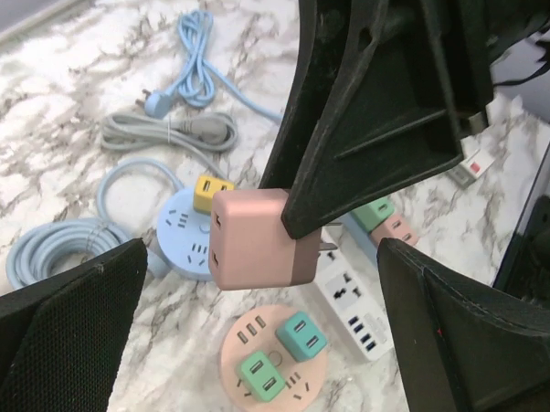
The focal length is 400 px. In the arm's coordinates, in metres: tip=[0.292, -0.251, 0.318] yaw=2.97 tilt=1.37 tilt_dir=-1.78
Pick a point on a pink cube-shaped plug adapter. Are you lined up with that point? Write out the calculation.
Pink cube-shaped plug adapter: pixel (251, 238)
Spot straight below the gripper: (253, 265)
Error right in the picture ≈ -0.002 m
Error up in the picture ≈ 0.009 m
Picture right, in the arm's axes = (cos(yaw), sin(yaw)) = (cos(2.97), sin(2.97)) = (-0.985, 0.171)
Picture up, in the arm's axes = (-sin(yaw), cos(yaw)) = (-0.171, -0.985)
Move = error right * picture right + error up * picture up = -0.002 * (-0.985, 0.171) + 0.009 * (-0.171, -0.985) = (0.000, -0.009) m
Goal = tip + move = (0.292, -0.251) + (0.000, -0.009) = (0.292, -0.260) m
Length of the move = sqrt(0.000^2 + (-0.009)^2) = 0.009 m
Lined up (within 0.02 m)? 0.009 < 0.02, so yes
